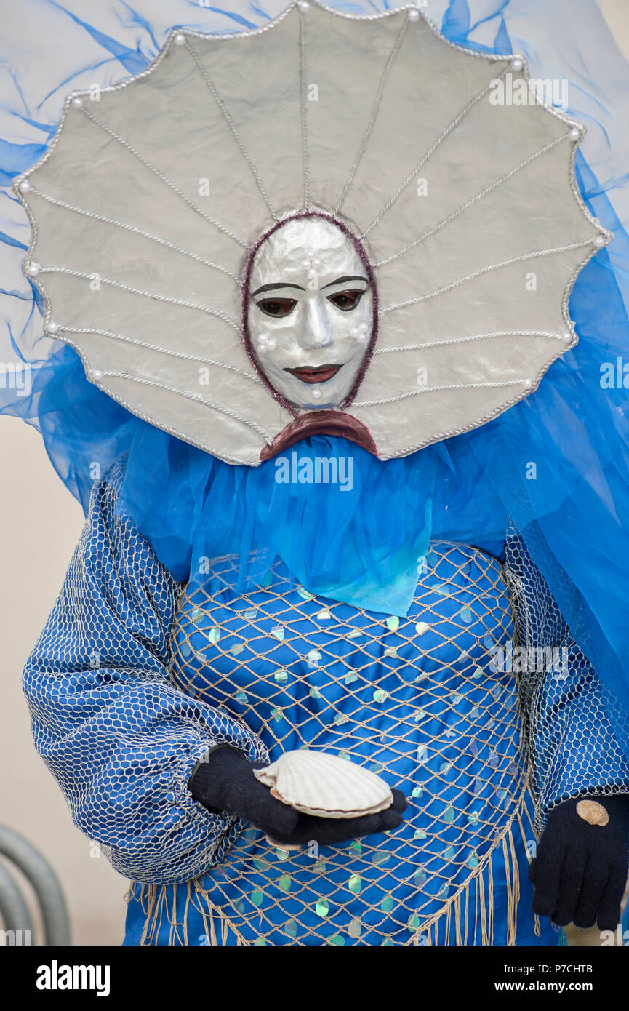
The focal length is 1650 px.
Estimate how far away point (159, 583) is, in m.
1.741
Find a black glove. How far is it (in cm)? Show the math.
Location: (269, 812)
Endpoints: (190, 777), (401, 824)
Size in pixels = sqrt((401 - 190)**2 + (824 - 777)**2) = 216 px
Actual size ~ 20.7 cm
Depth = focal length * actual size / size in pixels = 1650 * 20.7 / 216 = 158.1 cm
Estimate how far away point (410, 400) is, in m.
1.715
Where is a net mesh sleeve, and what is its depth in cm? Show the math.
Location: (126, 708)
Endpoints: (96, 484), (163, 881)
Size in pixels = sqrt((163 - 96)**2 + (881 - 484)**2) = 403 px
Actual size ~ 41.1 cm
Depth = focal length * actual size / size in pixels = 1650 * 41.1 / 403 = 168.3 cm
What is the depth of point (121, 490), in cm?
173.1
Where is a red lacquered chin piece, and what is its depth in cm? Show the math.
Location: (321, 429)
Endpoints: (264, 447), (366, 427)
Size in pixels = sqrt((366 - 264)**2 + (447 - 427)**2) = 104 px
Actual size ~ 10.8 cm
Depth = focal length * actual size / size in pixels = 1650 * 10.8 / 104 = 171.3 cm
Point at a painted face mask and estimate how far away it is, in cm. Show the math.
Location: (310, 311)
Endpoints: (307, 217), (315, 409)
Size in pixels = sqrt((315 - 307)**2 + (409 - 217)**2) = 192 px
Actual size ~ 19.5 cm
Depth = focal length * actual size / size in pixels = 1650 * 19.5 / 192 = 167.6 cm
